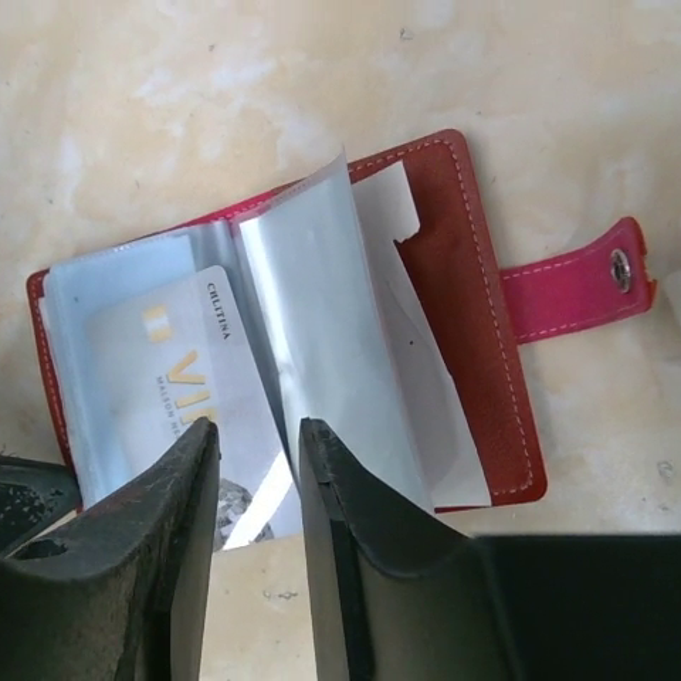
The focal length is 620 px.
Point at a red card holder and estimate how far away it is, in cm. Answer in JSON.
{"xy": [463, 284], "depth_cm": 16.8}
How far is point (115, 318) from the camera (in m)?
0.201
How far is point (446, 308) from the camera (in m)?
0.170
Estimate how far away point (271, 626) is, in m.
0.201
